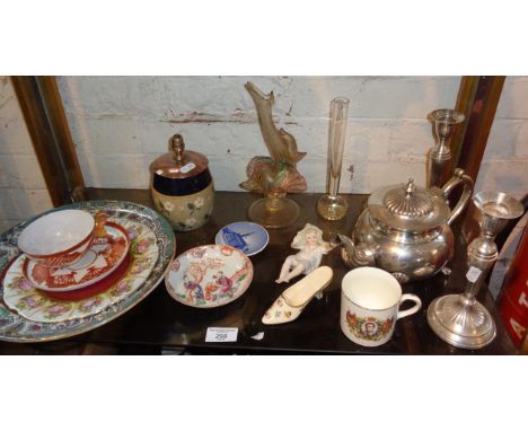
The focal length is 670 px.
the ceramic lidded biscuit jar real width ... 9.3 cm
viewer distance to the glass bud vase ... 107.3 cm
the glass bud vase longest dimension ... 19.5 cm
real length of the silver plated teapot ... 20.3 cm
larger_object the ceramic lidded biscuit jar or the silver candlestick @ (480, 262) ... the silver candlestick
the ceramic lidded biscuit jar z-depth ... 102.7 cm
